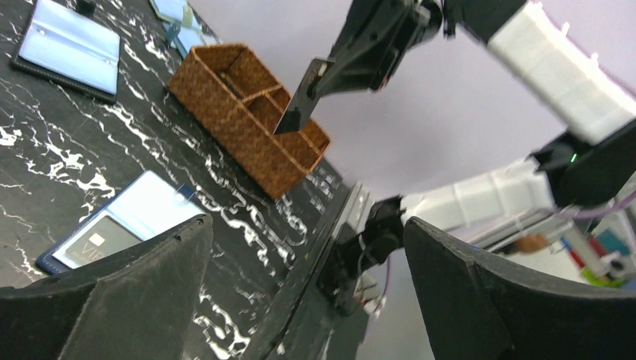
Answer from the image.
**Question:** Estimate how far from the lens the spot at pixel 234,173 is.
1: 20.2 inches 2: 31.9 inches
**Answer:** 1

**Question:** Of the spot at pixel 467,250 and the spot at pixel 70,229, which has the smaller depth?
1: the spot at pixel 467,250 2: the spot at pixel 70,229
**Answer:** 1

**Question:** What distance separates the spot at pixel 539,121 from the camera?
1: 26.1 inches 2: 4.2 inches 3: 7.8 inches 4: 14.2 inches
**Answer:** 1

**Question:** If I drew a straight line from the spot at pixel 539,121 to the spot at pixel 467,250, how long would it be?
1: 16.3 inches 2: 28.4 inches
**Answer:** 2

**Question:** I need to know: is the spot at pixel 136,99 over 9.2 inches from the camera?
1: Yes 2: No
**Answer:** 1

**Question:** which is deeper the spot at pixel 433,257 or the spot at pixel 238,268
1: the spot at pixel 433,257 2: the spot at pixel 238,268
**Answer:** 2

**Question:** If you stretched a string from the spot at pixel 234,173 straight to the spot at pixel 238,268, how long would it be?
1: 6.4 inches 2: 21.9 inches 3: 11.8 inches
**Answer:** 1

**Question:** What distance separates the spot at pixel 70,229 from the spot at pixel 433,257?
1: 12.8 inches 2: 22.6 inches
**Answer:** 1

